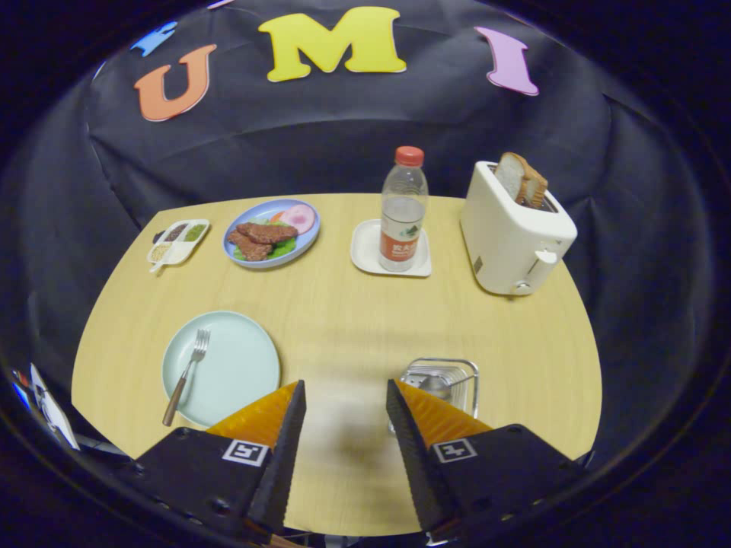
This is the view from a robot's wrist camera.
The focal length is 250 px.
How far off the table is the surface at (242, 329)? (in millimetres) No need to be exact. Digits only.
15
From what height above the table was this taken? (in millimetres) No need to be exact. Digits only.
338
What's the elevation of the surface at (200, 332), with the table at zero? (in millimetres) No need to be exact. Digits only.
16
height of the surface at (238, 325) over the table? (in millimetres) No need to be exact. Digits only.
17
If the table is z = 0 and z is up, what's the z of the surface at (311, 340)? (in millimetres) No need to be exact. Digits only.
0
